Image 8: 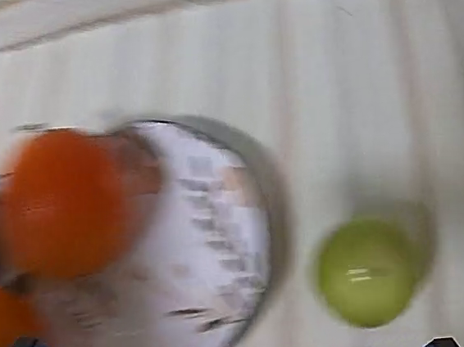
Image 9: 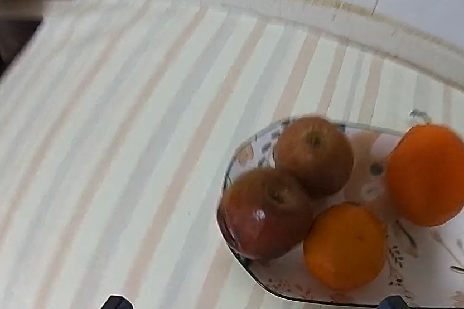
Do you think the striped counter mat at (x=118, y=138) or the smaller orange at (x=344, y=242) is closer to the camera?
the smaller orange
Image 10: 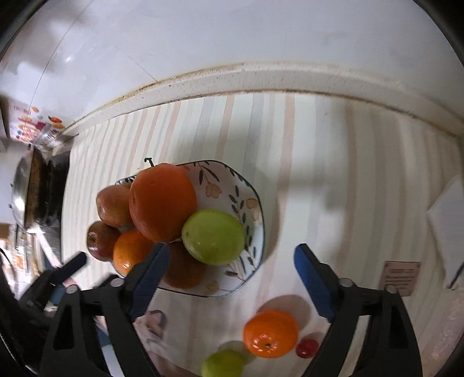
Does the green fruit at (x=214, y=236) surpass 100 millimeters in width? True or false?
false
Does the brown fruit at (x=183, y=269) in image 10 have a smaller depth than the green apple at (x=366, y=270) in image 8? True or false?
true
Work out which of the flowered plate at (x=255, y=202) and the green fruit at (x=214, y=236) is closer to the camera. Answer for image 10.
the green fruit
